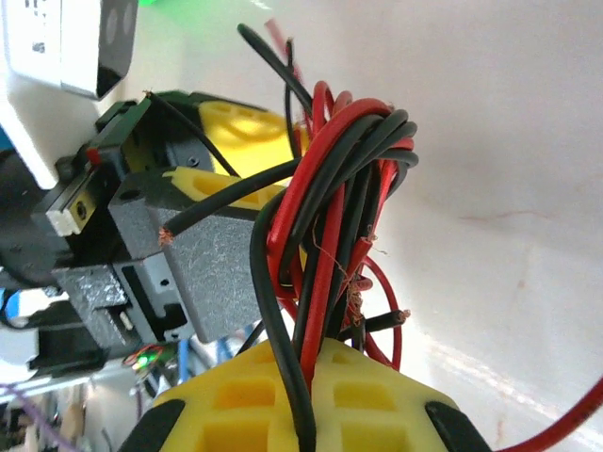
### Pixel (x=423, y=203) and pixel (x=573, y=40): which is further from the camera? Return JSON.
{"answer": "pixel (x=423, y=203)"}

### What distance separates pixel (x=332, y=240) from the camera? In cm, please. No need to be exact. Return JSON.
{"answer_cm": 8}

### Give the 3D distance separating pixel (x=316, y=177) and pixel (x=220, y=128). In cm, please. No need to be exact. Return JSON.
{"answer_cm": 11}

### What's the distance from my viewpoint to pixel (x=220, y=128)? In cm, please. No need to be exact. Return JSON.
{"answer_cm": 18}

